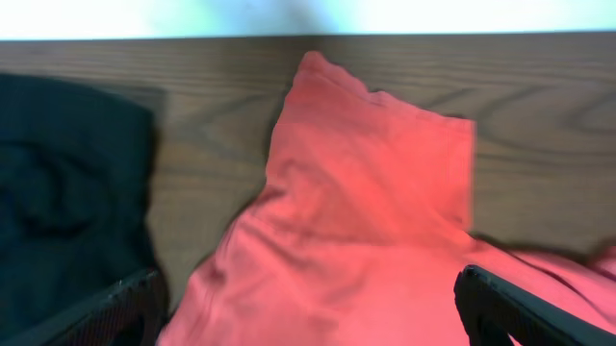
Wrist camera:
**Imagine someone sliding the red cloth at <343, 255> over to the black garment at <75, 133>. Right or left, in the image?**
left

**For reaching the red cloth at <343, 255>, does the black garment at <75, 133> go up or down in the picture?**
down

